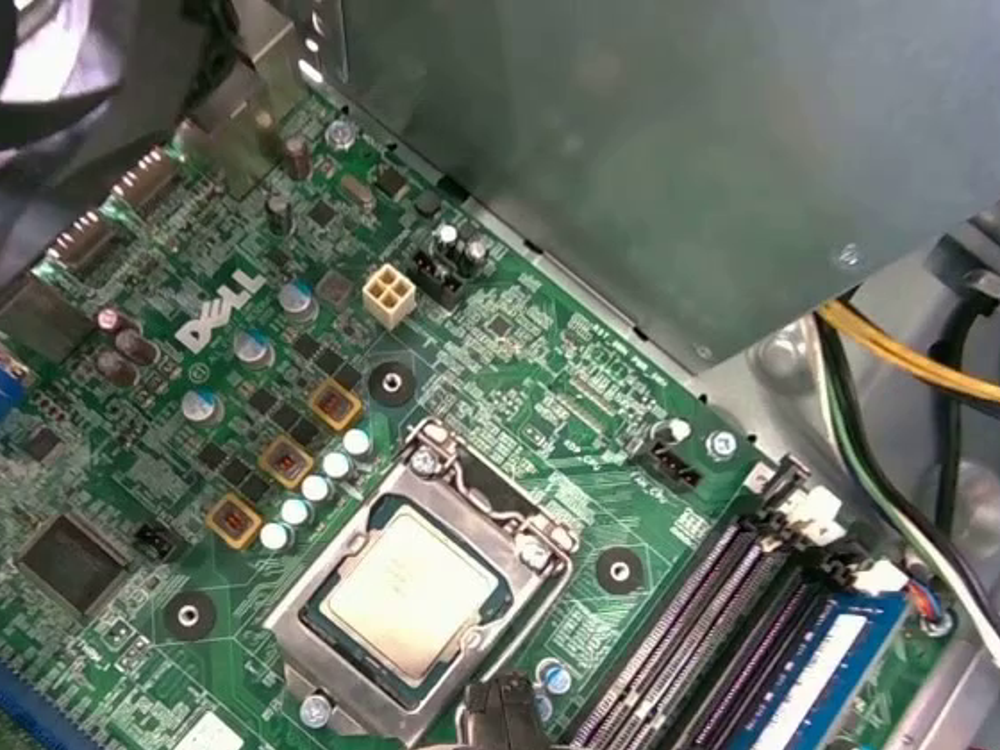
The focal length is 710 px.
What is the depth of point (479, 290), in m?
0.19
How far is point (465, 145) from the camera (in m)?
0.18
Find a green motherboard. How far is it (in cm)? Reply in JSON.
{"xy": [104, 472], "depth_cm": 17.4}
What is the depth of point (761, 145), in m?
0.12
